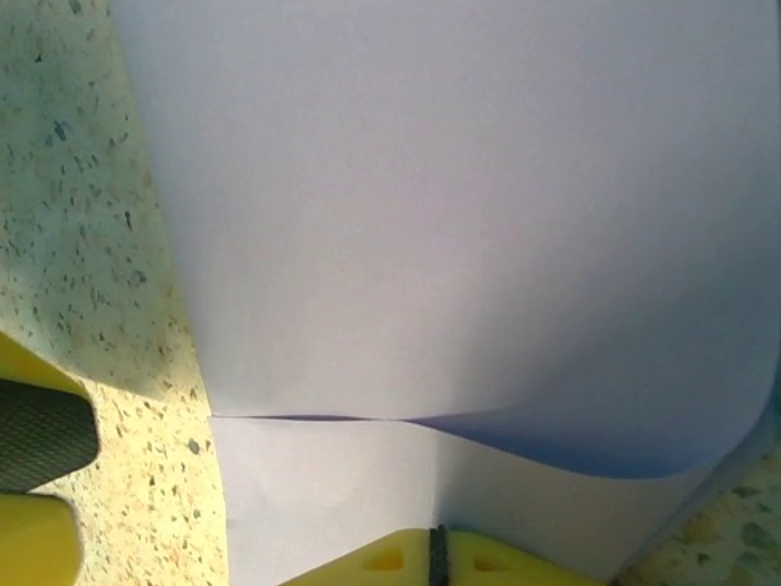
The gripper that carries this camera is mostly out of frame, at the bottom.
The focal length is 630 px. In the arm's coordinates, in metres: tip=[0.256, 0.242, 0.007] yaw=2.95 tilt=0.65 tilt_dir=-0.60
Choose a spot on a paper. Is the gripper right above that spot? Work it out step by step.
Paper: pixel (468, 176)
Spot straight below the gripper: (449, 557)
Offset right in the picture: about 0.004 m
Offset up in the picture: about 0.056 m
Picture right, in the arm's axes = (cos(yaw), sin(yaw)) = (cos(2.95), sin(2.95)) = (-0.982, 0.190)
Picture up, in the arm's axes = (-sin(yaw), cos(yaw)) = (-0.190, -0.982)
Move = offset right * picture right + offset up * picture up = 0.004 * (-0.982, 0.190) + 0.056 * (-0.190, -0.982) = (-0.015, -0.054) m
Target = tip + move = (0.256, 0.242) + (-0.015, -0.054) = (0.241, 0.188) m
Length of the move = sqrt((-0.015)^2 + (-0.054)^2) = 0.056 m
Lined up (within 0.02 m)? 0.056 >= 0.02, so no
